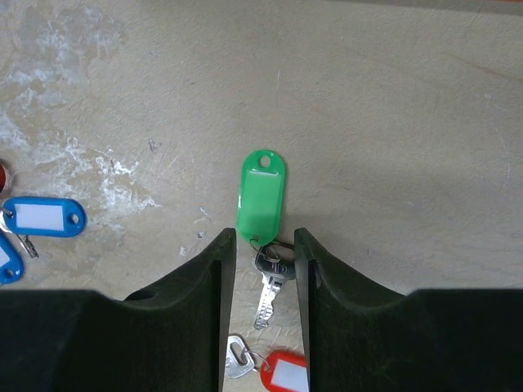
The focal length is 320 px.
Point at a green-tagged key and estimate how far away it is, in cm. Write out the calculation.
Pixel: (262, 181)
Edge pixels: (255, 245), (265, 150)
Span in the image = √((265 − 255)² + (245 − 150)²) = 96 px
Actual span ≈ 4.8 cm
Distance from the camera = focal length × actual span / span in the image = 320 × 4.8 / 96 = 16.0 cm
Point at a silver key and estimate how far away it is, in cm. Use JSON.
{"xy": [26, 244], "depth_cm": 18.7}
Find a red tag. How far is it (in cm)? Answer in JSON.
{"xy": [286, 376], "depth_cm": 17.3}
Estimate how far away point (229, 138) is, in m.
0.163
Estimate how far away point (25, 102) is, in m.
0.174
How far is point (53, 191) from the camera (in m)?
0.180
